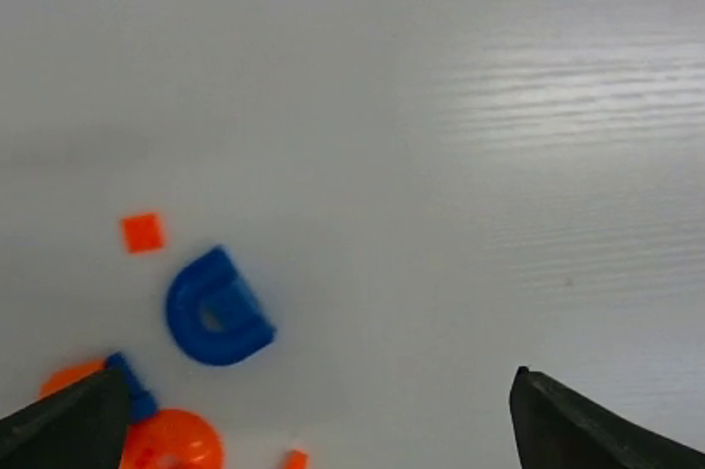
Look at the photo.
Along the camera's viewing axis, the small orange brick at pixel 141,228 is 11.7 in out.
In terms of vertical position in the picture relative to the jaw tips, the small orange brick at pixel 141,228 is further up.
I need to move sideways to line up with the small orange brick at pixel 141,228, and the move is 3.3 in left.
